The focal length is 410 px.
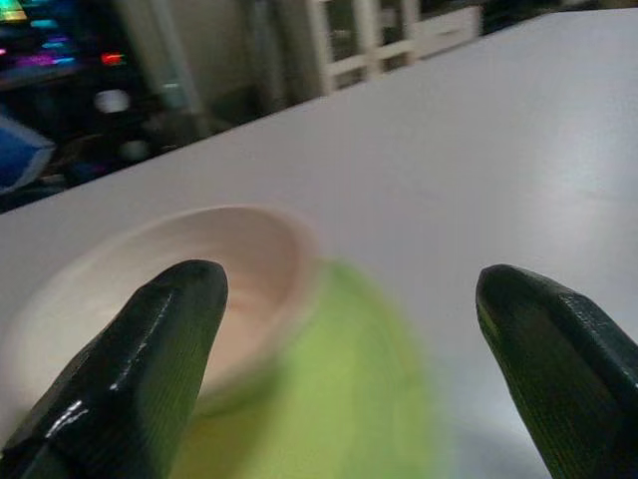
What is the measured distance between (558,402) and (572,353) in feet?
0.034

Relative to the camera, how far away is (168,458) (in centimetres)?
7.0

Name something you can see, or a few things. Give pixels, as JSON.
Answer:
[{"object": "lime-green plate", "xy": [339, 399]}, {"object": "cream bowl", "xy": [261, 261]}]

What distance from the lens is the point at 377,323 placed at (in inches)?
9.55

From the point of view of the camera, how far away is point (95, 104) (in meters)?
0.926

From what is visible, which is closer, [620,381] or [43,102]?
[620,381]

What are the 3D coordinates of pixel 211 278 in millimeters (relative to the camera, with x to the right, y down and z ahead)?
(-26, 9, 94)

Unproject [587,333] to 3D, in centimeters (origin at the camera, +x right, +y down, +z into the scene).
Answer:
(4.4, 1.6, 6.7)

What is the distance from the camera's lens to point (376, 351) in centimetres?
22.5

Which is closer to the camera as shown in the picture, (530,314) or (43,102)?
(530,314)

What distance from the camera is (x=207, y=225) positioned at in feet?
0.839

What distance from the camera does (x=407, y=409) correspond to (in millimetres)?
191

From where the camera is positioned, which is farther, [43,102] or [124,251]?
[43,102]

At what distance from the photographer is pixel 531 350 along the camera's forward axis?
0.259ft

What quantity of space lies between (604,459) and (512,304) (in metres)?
0.031

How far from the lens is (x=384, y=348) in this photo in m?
0.226

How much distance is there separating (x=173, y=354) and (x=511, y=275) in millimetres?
72
